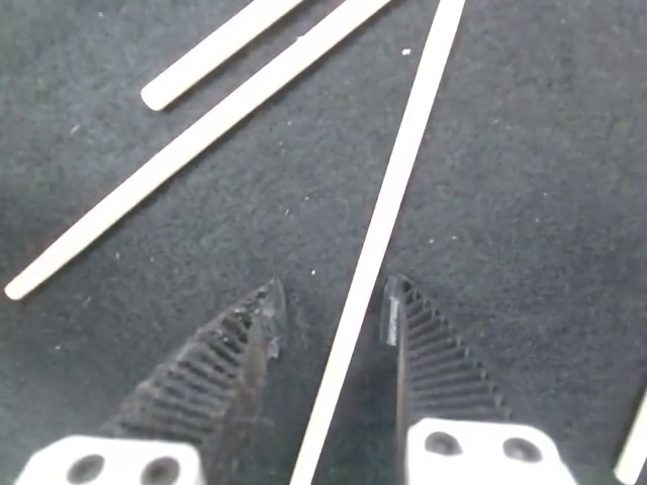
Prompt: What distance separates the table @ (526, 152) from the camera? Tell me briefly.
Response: Roughly 11.7 cm from the viewpoint.

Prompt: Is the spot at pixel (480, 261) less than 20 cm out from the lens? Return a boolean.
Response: true

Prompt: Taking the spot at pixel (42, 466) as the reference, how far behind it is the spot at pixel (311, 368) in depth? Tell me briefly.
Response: The spot at pixel (311, 368) is 5.7 cm farther back.

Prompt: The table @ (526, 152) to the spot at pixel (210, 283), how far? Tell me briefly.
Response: 8.8 cm

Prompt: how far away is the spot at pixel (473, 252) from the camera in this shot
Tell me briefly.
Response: 12.2 cm, roughly.

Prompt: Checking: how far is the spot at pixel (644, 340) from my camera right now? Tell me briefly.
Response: Roughly 12.8 cm from the viewpoint.

